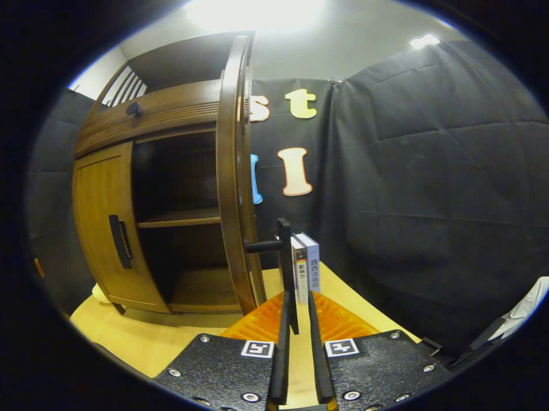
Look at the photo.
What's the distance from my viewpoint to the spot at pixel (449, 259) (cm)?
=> 43.5
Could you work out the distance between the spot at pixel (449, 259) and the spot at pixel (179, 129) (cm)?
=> 100.6
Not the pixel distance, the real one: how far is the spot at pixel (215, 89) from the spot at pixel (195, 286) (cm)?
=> 70.1
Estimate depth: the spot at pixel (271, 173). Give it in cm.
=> 110.7
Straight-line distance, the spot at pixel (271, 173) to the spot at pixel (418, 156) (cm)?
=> 82.1
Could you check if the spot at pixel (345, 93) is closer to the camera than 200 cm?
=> yes
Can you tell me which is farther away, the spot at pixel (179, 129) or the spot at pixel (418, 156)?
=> spot at pixel (418, 156)
